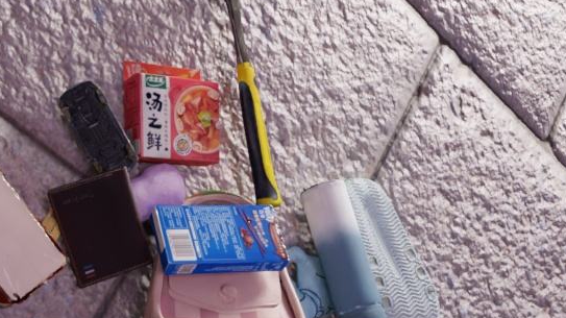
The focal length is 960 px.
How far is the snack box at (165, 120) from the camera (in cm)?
118.0
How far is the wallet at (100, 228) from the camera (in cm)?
111.8
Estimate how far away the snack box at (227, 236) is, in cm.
114.8
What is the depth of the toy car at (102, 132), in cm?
112.6
